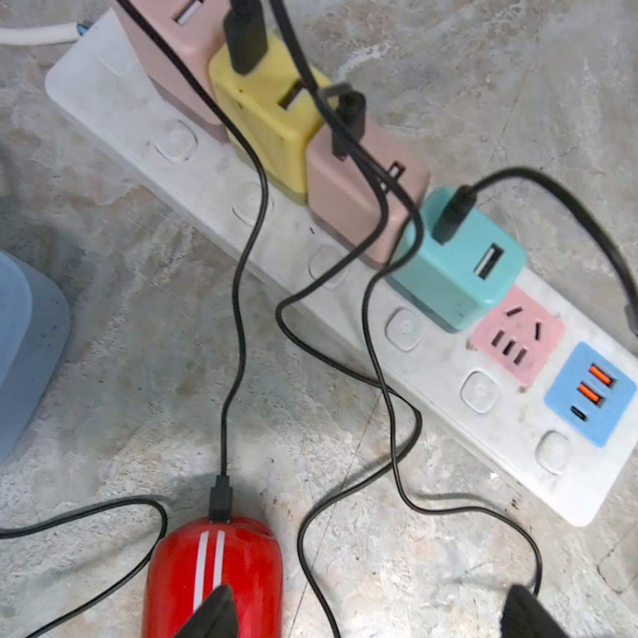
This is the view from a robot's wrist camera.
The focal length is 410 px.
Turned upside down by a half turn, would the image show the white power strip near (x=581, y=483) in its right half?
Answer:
no
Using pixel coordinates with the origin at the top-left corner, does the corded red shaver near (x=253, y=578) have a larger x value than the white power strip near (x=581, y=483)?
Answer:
no
